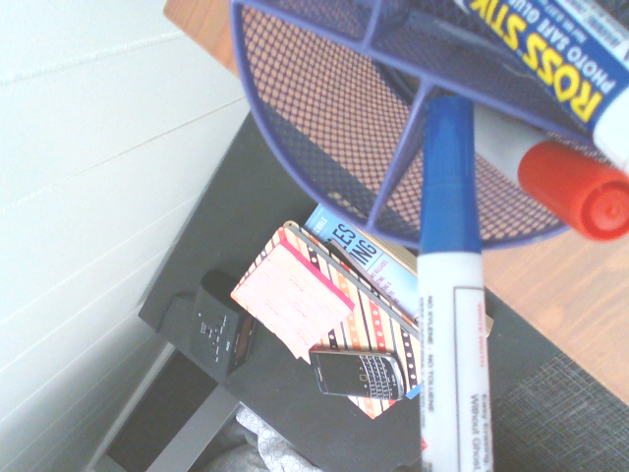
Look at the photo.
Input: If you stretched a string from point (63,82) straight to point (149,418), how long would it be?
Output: Around 161.3cm.
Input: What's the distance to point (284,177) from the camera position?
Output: Around 64.1cm.
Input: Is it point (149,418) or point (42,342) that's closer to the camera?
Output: Point (42,342).
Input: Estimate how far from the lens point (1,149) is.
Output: Around 30.0cm.
